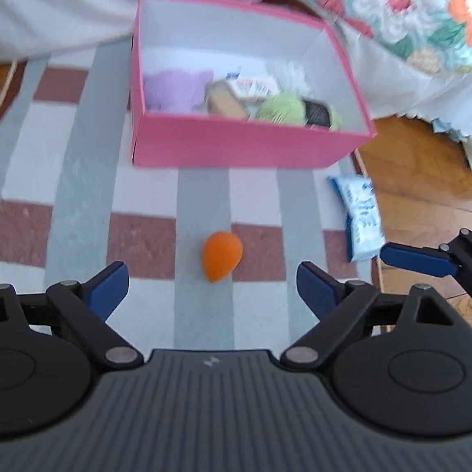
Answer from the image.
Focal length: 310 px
- Putting the blue-and-white packet @ (x=363, y=220) into the spot the orange egg-shaped sponge currently occupies means moving it which way in the image, left or right?
- Left.
- Which horizontal direction in the image must a gripper holding the green yarn ball go to deliver it to the blue-and-white packet @ (x=363, y=220), left or right?
- Right.
- A graduated filter darkens the photo progressively toward its bottom edge. Which of the orange egg-shaped sponge or the purple plush gets darkened more?
- The orange egg-shaped sponge.
- If I put my fingers on the right side of the purple plush, from the camera's view, are they between the purple plush and the green yarn ball?
- Yes.
- If you index the photo as a matrix with rows counted from the top, does the tan bottle @ (x=225, y=101) sit in an earlier row than the blue-and-white packet @ (x=363, y=220)?
- Yes.
